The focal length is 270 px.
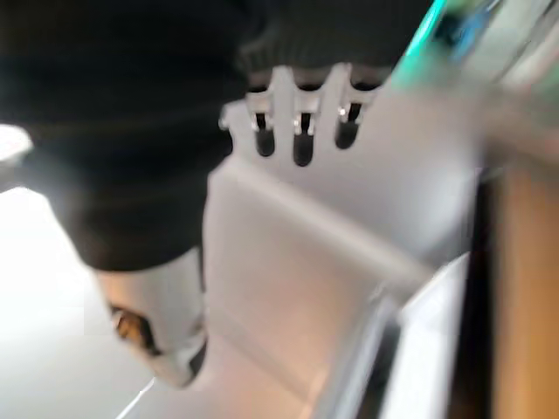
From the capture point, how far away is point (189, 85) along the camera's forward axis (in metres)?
0.079

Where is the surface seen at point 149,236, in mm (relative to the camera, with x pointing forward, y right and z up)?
(149, -63, -8)

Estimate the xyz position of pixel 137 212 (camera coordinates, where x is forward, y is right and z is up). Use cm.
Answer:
(13.4, -6.3, 0.5)

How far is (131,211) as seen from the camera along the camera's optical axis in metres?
0.132

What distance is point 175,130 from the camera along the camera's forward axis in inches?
4.32

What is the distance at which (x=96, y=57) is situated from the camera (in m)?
0.080

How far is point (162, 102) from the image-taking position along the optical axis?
0.286 feet

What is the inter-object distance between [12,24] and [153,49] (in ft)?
0.113

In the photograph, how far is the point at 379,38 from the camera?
8.0 cm

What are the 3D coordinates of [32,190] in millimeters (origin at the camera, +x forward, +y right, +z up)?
(119, -101, 14)

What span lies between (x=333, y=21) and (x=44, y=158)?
4.42 inches

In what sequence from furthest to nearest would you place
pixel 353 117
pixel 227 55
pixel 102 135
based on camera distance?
pixel 353 117 → pixel 102 135 → pixel 227 55

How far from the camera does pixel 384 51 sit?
0.084 meters

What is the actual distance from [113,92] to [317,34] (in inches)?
2.59

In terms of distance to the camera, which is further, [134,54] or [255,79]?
[255,79]

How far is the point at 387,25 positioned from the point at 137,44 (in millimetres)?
72

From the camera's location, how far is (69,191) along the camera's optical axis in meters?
0.118

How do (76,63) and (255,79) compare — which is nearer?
(76,63)

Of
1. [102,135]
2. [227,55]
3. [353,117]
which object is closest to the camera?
[227,55]

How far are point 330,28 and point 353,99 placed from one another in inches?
3.31

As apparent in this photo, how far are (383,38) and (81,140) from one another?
108 millimetres

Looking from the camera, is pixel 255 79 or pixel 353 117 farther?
pixel 353 117

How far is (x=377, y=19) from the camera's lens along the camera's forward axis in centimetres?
7.6
